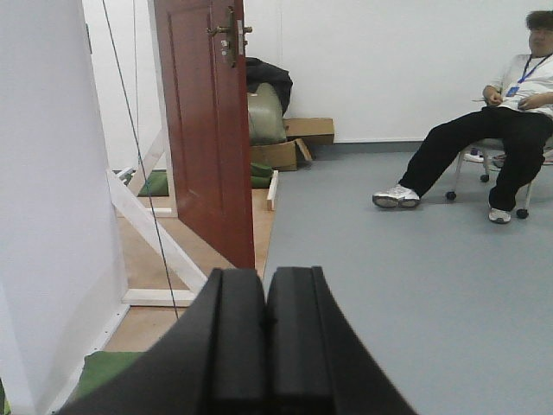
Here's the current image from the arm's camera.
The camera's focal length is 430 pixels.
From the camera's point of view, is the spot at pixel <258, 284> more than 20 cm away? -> no
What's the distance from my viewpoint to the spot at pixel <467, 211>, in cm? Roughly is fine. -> 262 cm
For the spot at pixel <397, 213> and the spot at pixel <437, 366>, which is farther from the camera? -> the spot at pixel <397, 213>
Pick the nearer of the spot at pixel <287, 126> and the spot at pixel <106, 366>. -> the spot at pixel <106, 366>
